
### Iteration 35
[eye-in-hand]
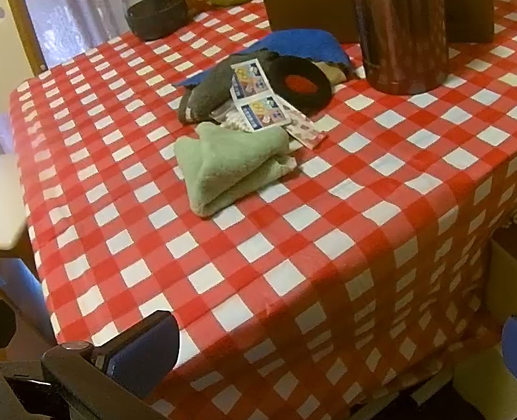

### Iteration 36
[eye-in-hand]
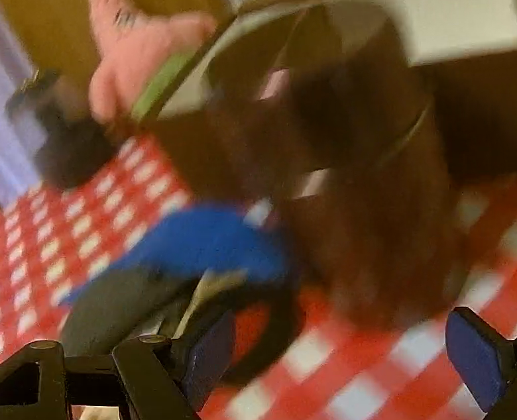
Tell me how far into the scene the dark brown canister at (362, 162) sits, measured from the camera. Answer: 21.9 cm
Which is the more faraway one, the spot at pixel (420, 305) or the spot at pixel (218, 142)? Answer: the spot at pixel (218, 142)
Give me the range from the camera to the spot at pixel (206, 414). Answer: 32.9 cm
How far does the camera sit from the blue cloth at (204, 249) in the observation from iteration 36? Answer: 37.3 cm
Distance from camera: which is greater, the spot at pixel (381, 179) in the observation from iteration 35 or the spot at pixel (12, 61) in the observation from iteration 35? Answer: the spot at pixel (12, 61) in the observation from iteration 35
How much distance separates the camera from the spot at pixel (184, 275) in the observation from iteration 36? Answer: 37.0 cm
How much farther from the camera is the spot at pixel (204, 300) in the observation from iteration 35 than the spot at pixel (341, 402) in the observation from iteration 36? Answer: 14.3 cm
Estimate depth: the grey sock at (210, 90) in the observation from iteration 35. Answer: 61.5 cm
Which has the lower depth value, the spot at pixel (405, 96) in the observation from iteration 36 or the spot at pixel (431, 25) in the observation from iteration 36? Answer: the spot at pixel (405, 96) in the observation from iteration 36
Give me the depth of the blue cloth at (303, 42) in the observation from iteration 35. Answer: 63.1 cm
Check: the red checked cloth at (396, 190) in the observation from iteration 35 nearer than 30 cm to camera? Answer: no
